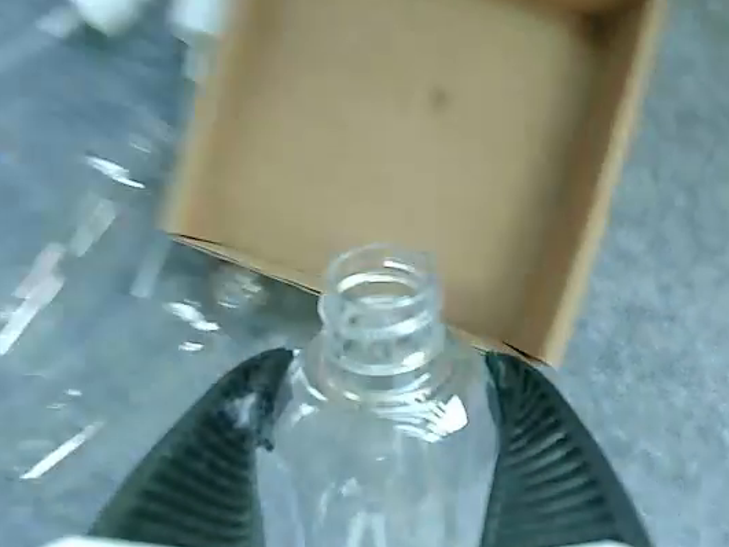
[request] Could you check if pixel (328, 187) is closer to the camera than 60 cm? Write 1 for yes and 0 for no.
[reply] 1
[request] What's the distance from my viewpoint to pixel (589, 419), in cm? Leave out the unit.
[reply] 27.0
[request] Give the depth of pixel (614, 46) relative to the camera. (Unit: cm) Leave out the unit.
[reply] 25.0
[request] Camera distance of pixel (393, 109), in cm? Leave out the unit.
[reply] 26.5
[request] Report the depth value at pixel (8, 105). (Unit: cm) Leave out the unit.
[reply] 26.7
